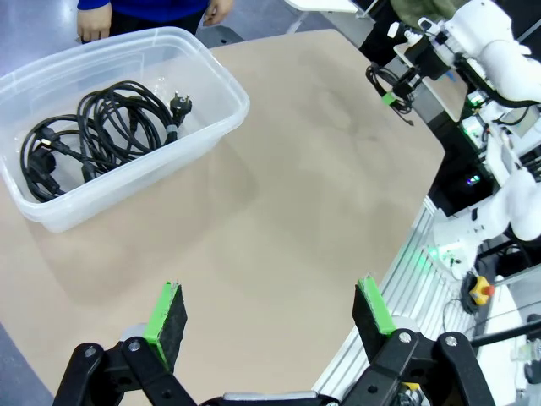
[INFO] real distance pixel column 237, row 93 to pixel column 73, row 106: 25.4 cm.
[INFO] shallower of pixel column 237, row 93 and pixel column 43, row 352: Pixel column 43, row 352.
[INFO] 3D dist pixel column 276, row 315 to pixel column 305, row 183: 24.8 cm.
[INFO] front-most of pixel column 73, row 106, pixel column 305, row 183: Pixel column 73, row 106.
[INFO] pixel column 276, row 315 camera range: 42.4 cm.
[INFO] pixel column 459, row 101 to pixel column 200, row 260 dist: 222.8 cm.
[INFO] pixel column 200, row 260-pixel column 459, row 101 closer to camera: Pixel column 200, row 260.
